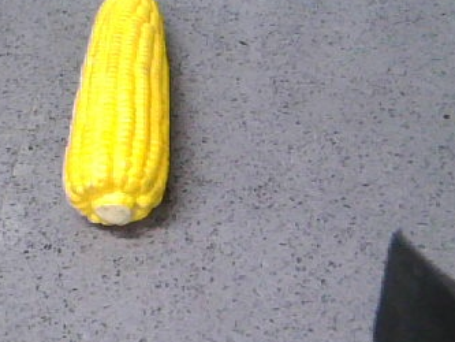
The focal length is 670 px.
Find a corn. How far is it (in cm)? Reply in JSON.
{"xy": [115, 170], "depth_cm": 31.0}
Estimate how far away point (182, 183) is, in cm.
35.6
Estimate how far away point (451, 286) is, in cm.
9.9
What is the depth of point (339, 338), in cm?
29.5
